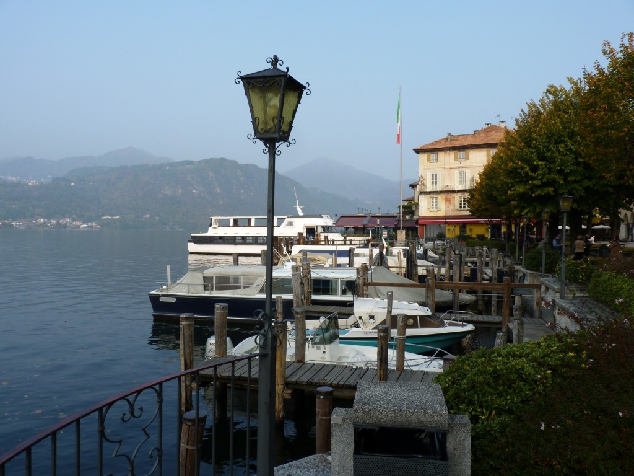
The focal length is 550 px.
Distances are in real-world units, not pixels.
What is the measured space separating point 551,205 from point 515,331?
56.5 feet

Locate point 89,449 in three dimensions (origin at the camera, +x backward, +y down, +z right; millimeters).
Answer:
(-12828, 4956, -5349)

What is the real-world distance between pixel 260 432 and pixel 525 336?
41.9 feet

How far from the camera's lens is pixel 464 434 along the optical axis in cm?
491

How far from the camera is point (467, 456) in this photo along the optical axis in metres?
4.91

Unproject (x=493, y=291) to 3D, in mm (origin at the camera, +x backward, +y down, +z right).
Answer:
(-24766, 2431, 7995)

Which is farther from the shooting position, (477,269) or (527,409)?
(477,269)

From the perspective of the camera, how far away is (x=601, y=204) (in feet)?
94.9

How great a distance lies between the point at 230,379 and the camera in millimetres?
13461

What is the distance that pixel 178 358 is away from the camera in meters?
21.0

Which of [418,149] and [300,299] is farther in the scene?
[418,149]

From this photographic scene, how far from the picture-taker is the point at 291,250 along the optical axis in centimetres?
4744

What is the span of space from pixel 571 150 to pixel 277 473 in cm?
2749

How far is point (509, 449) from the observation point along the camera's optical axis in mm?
5141

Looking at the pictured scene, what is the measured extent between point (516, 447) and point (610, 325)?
9.92 ft

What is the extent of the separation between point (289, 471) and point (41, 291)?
125ft

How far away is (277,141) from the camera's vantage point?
5.34 meters

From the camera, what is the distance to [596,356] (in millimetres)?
6227

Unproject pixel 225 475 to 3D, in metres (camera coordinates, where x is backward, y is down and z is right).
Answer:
(-11.55, 5.01, -1.93)

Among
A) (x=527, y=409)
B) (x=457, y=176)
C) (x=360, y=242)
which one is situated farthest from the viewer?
(x=457, y=176)

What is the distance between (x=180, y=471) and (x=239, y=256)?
212ft

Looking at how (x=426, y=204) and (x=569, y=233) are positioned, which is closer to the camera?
(x=569, y=233)

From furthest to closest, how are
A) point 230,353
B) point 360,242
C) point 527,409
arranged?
point 360,242 > point 230,353 > point 527,409
